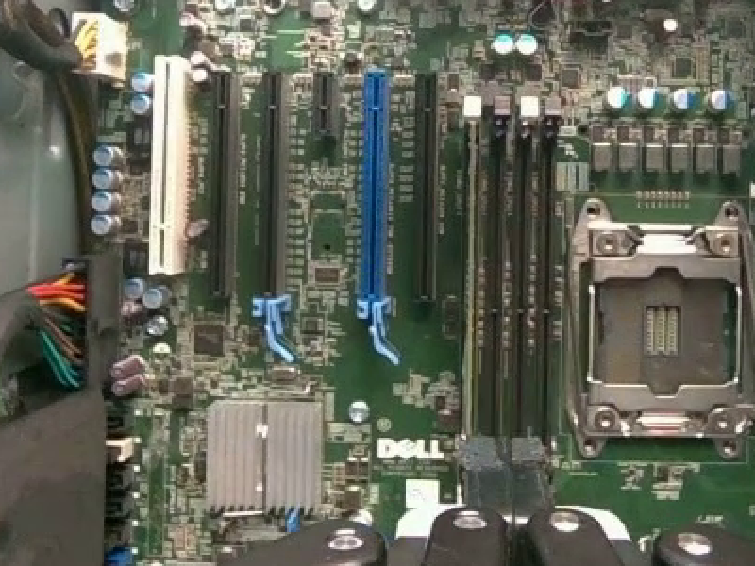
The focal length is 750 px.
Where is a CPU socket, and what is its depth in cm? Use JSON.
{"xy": [665, 357], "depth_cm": 29.7}
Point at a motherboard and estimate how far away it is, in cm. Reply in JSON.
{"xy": [425, 217], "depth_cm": 29.9}
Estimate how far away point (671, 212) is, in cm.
30.1
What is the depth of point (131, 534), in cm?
29.8
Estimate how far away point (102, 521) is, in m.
0.275
